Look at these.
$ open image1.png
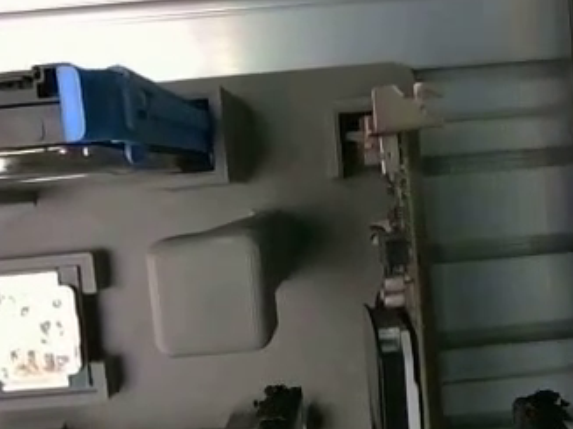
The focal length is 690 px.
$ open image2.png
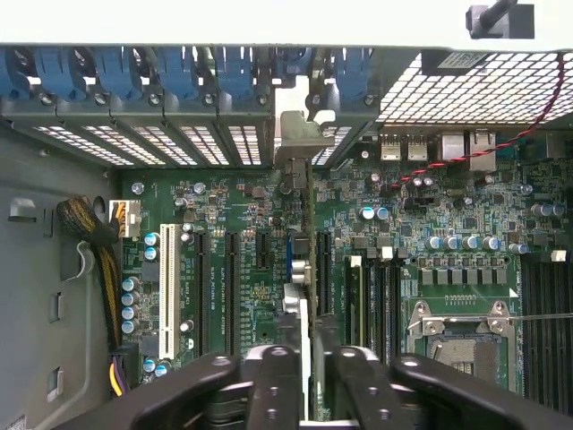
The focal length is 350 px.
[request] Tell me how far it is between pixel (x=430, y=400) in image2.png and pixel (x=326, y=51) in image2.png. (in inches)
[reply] 4.6 in
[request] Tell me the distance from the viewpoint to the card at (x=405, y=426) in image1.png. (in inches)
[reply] 9.2 in
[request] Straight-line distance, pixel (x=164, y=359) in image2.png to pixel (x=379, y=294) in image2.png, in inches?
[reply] 5.8 in
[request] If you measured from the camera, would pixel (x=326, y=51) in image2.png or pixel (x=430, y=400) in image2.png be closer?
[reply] pixel (x=430, y=400) in image2.png
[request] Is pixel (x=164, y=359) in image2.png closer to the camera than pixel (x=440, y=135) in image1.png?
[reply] yes
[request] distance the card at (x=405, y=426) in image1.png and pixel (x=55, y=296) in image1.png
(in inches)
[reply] 6.3 in
